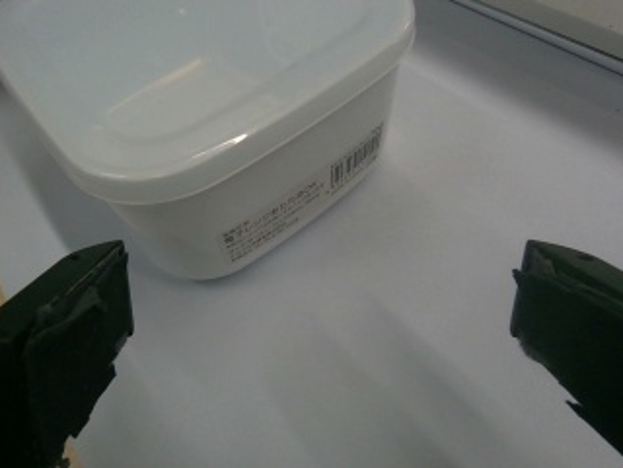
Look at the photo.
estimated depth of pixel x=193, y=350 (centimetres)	13.9
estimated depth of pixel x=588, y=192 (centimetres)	16.5
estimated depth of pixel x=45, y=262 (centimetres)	16.0
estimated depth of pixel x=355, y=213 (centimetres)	16.5
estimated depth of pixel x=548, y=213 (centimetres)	16.1
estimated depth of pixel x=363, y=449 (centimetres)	12.1
